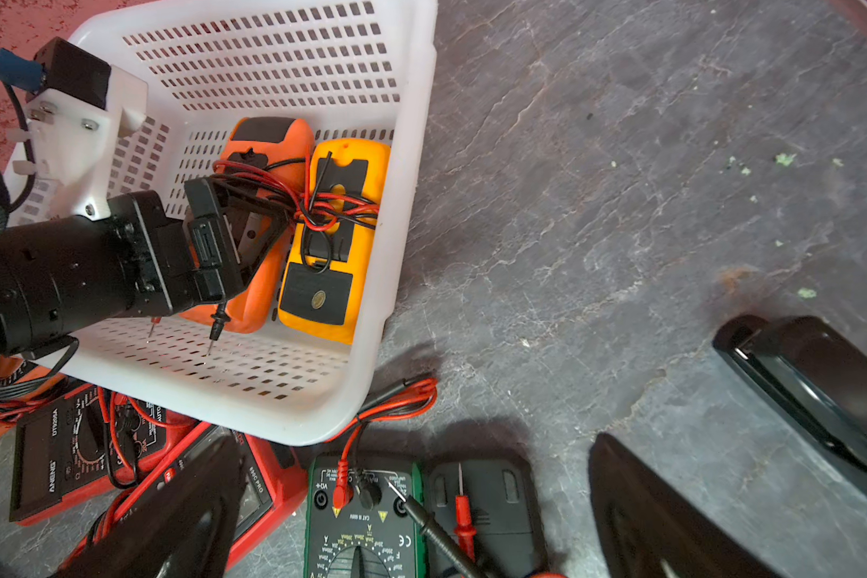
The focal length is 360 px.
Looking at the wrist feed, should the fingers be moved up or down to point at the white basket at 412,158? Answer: Up.
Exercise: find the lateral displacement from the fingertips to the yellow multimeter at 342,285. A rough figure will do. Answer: 5 cm left.
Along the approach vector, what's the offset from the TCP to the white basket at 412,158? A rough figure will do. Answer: 12 cm.
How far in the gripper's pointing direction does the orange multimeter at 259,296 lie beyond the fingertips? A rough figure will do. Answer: 16 cm.
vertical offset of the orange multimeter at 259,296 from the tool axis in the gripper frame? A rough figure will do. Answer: 5 cm down.
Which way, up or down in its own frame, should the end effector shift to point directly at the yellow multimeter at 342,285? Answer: Down.
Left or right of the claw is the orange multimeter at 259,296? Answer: Left.
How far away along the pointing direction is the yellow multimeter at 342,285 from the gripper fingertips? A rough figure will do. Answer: 15 cm.
